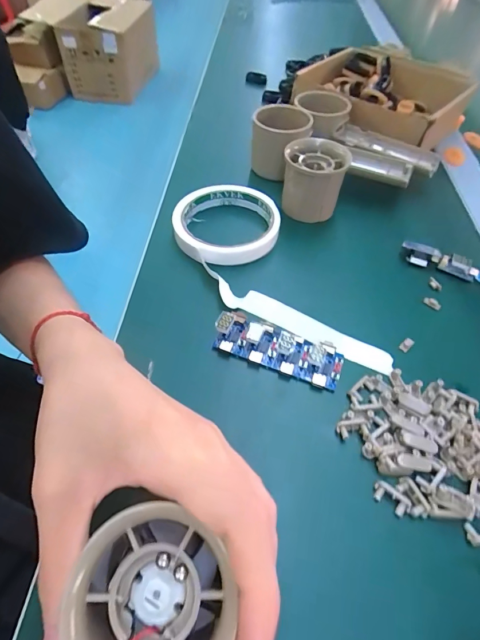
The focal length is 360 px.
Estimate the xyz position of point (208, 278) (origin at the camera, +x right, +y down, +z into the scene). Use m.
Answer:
(-0.026, -0.033, 0.288)

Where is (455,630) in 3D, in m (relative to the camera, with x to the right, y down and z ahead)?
(0.098, 0.142, 0.164)

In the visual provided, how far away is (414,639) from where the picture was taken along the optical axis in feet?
0.538

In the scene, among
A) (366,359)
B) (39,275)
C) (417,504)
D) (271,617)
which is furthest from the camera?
(39,275)

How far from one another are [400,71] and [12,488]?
1.956ft

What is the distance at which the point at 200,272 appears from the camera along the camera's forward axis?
29.3 cm

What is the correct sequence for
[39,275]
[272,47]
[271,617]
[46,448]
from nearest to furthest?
[271,617] < [46,448] < [39,275] < [272,47]

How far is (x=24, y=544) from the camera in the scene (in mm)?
260

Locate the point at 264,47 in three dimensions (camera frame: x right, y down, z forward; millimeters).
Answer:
(65, -714, 938)

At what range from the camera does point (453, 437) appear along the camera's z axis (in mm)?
205

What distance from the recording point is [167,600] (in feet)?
0.417

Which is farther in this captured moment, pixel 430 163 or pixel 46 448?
pixel 430 163

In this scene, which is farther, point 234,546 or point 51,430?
point 51,430

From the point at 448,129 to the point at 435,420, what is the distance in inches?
14.98

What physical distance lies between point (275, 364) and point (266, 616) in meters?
0.142

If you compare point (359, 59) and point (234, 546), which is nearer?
point (234, 546)

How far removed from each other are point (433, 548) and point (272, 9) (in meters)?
1.013

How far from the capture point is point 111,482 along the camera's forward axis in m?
0.143

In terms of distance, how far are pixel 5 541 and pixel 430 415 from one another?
0.304 metres

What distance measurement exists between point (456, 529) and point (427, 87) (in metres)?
0.490

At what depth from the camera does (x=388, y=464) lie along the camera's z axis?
19.6cm

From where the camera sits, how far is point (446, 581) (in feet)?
0.573

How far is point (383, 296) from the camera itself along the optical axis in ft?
1.121
